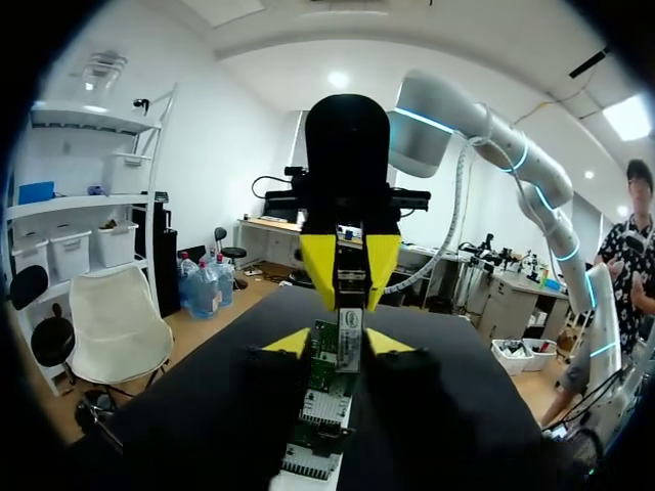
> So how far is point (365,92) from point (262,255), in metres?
About 2.91m, straight-line.
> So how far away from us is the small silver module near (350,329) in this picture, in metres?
Roughly 0.10m.
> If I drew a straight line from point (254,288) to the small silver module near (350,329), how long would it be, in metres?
It's about 2.55m.
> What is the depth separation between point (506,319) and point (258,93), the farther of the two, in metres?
Approximately 0.85m.
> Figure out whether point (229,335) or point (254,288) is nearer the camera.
It looks like point (229,335) is nearer.
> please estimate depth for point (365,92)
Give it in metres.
Somewhere near 2.15m.
